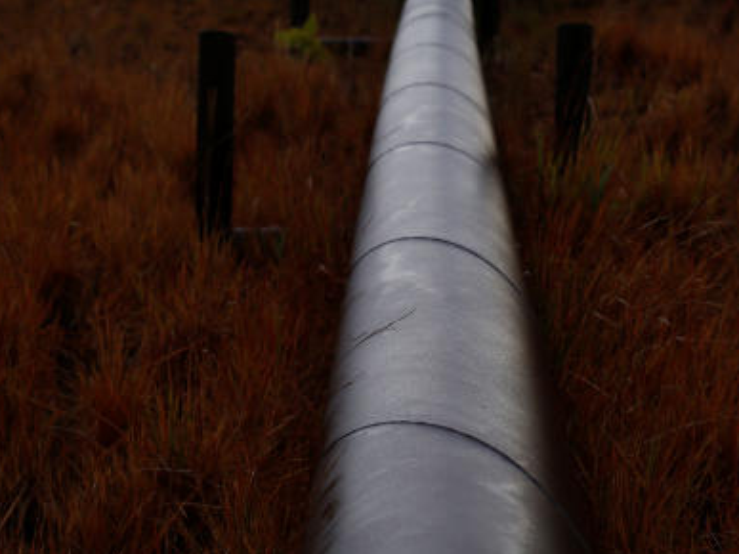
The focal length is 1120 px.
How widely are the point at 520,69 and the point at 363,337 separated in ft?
11.8

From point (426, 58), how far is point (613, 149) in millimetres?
654

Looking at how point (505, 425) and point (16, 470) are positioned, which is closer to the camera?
point (505, 425)

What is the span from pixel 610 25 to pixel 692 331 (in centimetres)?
394

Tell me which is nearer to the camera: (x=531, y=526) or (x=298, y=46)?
(x=531, y=526)

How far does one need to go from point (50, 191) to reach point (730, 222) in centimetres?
196

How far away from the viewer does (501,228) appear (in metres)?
2.22

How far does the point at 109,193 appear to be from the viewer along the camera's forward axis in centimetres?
350

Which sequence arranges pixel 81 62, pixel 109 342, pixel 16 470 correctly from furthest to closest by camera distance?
pixel 81 62
pixel 109 342
pixel 16 470

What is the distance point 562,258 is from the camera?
8.53ft

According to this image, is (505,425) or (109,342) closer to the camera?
(505,425)

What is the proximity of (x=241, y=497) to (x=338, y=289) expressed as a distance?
101 centimetres

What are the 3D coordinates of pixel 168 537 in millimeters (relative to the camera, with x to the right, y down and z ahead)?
(-323, 421, 1843)

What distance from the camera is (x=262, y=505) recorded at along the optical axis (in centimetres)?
177

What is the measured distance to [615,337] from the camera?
7.60ft

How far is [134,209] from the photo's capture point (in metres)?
3.26

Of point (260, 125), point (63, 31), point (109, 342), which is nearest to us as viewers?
point (109, 342)

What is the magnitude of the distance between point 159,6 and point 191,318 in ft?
21.2

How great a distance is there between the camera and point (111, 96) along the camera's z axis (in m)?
4.70

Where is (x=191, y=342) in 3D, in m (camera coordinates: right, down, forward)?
(-0.38, 0.14, 2.42)

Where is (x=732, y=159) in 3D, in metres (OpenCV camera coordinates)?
(1.18, -0.38, 3.57)

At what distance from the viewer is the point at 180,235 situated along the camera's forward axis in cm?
306

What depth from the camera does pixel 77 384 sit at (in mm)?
2310
